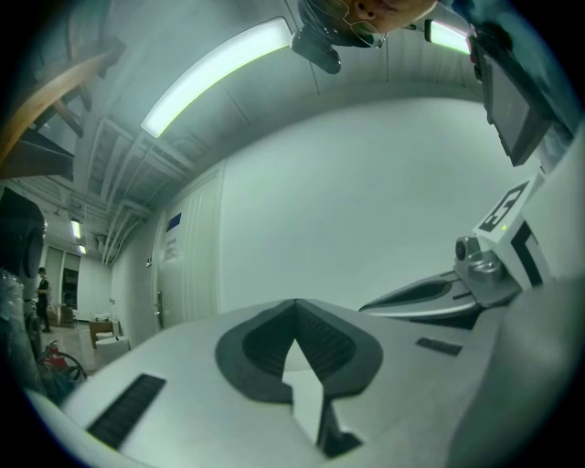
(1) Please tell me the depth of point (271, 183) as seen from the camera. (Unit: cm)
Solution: Approx. 54.3 cm
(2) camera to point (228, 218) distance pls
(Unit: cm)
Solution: Approx. 57.5 cm
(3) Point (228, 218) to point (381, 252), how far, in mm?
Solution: Approx. 612 mm
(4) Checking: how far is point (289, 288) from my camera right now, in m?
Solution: Approx. 0.456 m
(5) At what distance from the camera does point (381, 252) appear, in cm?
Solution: Approx. 39.6 cm
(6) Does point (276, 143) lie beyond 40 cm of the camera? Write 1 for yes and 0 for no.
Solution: 1
